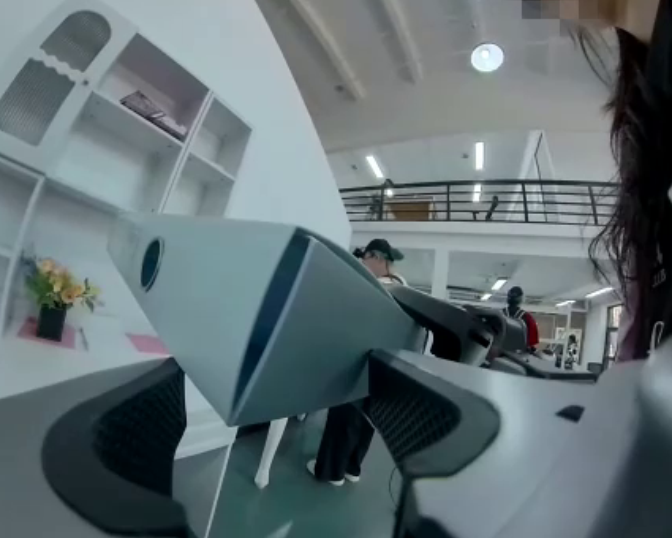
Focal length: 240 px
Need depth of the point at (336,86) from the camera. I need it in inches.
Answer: 184.2 in
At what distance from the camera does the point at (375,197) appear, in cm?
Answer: 513.6 cm
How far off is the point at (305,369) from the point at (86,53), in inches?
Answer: 42.4 in
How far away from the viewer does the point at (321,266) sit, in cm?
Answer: 7.2 cm
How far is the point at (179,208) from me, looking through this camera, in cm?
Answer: 97.0 cm
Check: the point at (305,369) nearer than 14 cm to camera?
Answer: Yes
